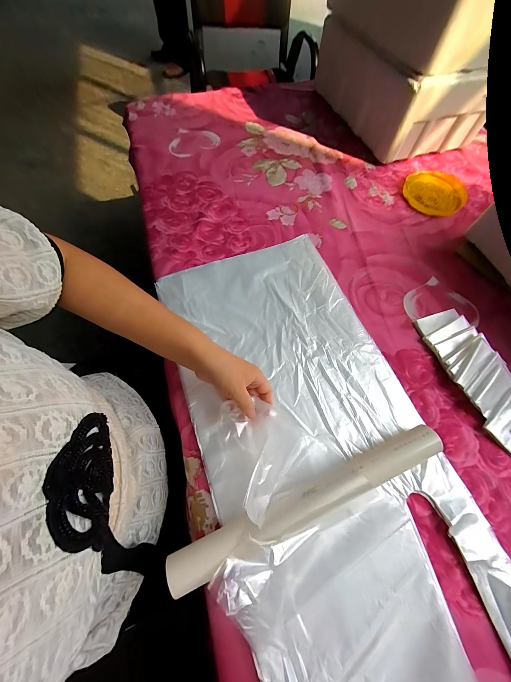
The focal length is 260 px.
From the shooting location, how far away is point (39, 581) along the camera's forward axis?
0.535 ft

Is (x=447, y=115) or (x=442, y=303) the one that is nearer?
(x=442, y=303)

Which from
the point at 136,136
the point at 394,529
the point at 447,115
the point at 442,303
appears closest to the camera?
the point at 394,529

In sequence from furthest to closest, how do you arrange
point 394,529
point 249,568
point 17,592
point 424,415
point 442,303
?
1. point 442,303
2. point 424,415
3. point 394,529
4. point 249,568
5. point 17,592

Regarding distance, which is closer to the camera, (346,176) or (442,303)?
(442,303)

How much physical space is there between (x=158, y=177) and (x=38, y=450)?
625 mm

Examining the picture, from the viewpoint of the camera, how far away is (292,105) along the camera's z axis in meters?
0.739

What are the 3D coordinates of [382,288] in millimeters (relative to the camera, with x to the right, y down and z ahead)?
(237, -99, 481)

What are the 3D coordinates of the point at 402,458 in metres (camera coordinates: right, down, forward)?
(0.187, 0.150, 0.328)

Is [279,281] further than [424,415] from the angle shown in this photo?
Yes

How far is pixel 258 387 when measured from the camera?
363 millimetres

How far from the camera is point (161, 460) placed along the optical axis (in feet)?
1.265

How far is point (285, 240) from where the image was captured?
20.51 inches

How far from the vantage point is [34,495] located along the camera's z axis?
0.178 meters

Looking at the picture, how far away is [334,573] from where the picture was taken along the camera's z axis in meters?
0.302

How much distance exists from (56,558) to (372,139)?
0.896 metres

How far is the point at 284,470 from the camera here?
324mm

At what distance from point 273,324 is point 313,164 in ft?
1.439

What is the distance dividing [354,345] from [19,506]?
0.419 metres

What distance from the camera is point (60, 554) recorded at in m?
0.177

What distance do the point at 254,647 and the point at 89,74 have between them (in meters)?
2.583

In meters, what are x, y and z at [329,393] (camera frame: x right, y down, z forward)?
(0.114, 0.080, 0.394)

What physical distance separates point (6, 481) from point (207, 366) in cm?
19.0
